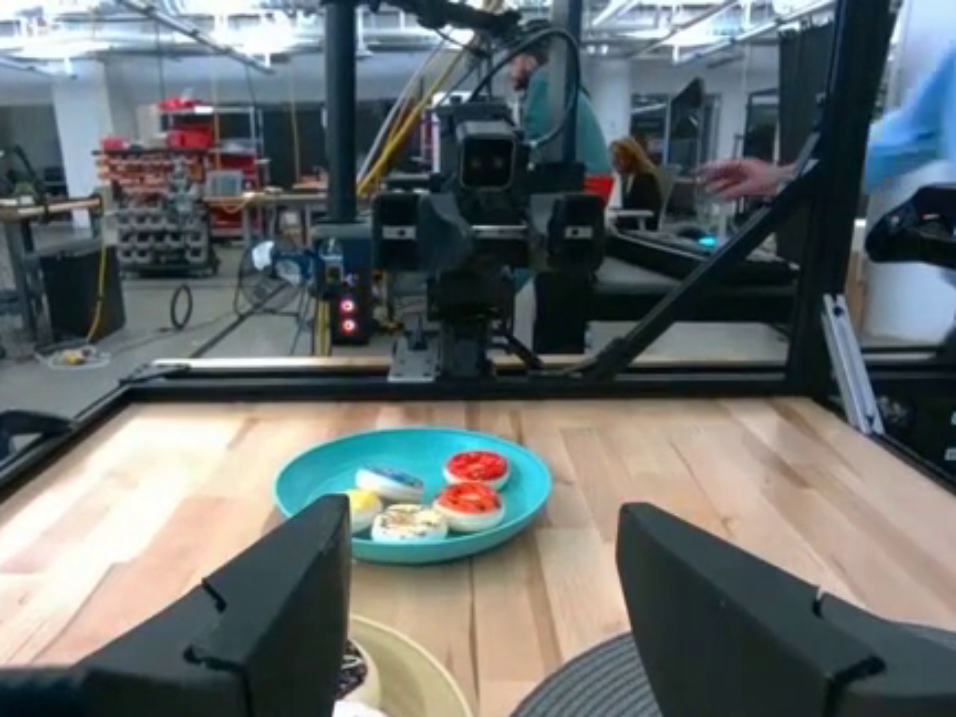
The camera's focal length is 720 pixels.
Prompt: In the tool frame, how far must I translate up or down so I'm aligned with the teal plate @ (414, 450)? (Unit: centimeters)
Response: 16.4 cm down

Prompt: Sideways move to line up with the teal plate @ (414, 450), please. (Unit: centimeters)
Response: 2.2 cm left

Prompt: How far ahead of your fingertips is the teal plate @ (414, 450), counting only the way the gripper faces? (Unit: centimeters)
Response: 40.7 cm

